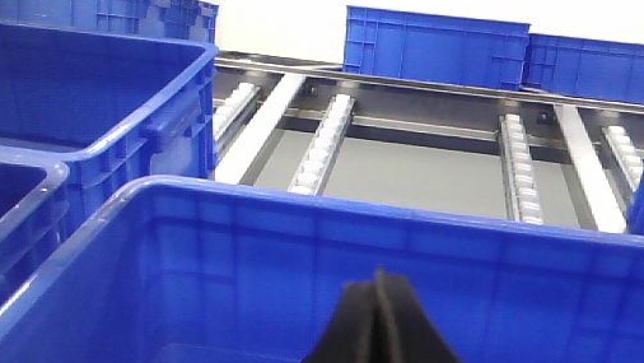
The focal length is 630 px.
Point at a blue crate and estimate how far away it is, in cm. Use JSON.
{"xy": [388, 42], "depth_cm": 149.4}
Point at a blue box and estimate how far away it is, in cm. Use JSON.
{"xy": [117, 106], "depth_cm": 82.5}
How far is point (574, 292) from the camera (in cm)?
47.0
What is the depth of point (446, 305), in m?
0.491
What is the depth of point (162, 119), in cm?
62.3
